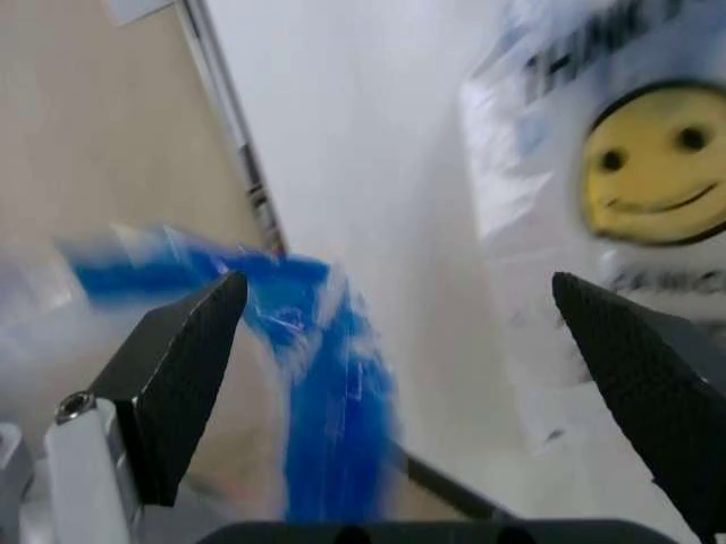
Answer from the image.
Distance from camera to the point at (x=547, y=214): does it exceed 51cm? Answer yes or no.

No

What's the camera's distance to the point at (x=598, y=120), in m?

~0.272m

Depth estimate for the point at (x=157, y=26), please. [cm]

~180.4cm

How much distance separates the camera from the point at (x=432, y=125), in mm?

~424mm

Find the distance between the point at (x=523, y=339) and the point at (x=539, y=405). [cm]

~5.8cm

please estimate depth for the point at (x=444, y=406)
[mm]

~592mm

